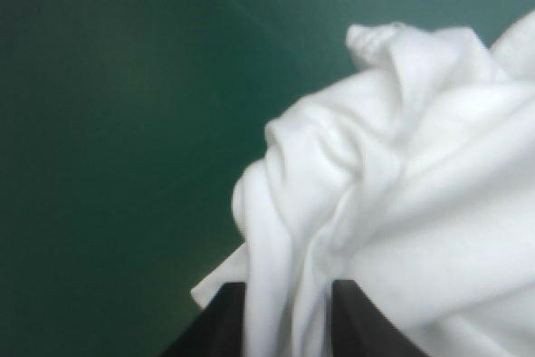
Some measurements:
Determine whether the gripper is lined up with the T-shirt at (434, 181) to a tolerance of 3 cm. Nope.
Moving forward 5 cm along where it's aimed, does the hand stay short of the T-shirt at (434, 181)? Nope.
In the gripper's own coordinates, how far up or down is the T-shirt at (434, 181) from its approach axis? Up 2.9 cm.
